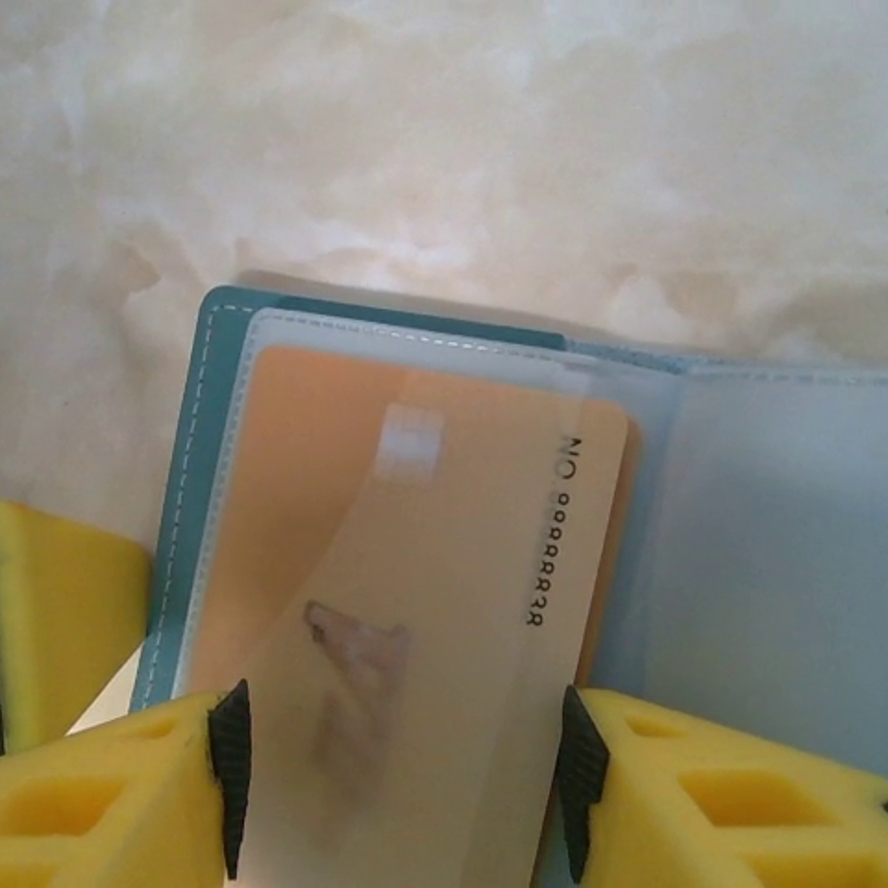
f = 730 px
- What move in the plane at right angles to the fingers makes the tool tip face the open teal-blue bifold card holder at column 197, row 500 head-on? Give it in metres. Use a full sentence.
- The alignment correction needed for the open teal-blue bifold card holder at column 197, row 500 in the gripper frame is 0.032m to the left and 0.015m up.
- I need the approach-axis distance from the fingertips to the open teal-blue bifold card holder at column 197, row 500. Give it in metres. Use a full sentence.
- The open teal-blue bifold card holder at column 197, row 500 lies ahead of the gripper tips, along the gripper axis, by 0.032m.
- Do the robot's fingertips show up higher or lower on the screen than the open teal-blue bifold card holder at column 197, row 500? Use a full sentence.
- The robot's fingertips are lower in the camera image.
